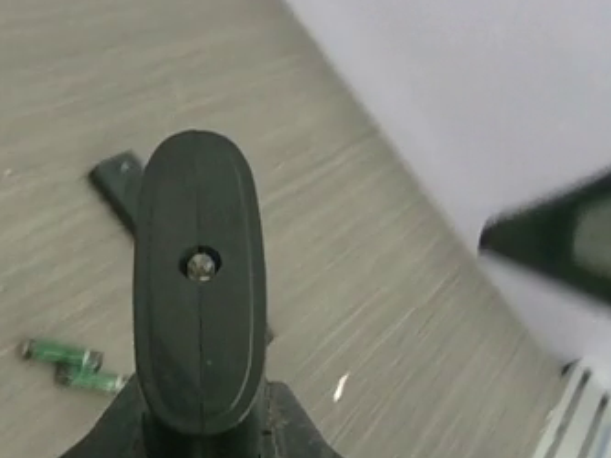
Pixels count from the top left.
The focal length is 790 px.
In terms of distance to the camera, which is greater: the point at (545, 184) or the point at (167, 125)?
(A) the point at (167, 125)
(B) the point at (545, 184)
(B) the point at (545, 184)
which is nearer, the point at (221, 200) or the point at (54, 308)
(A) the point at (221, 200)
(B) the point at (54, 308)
(A) the point at (221, 200)
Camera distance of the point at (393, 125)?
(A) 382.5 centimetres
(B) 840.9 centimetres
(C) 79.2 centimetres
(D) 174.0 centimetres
(C) 79.2 centimetres
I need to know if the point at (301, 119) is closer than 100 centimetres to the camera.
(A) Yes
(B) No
(A) Yes
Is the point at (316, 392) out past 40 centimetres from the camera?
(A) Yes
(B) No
(A) Yes
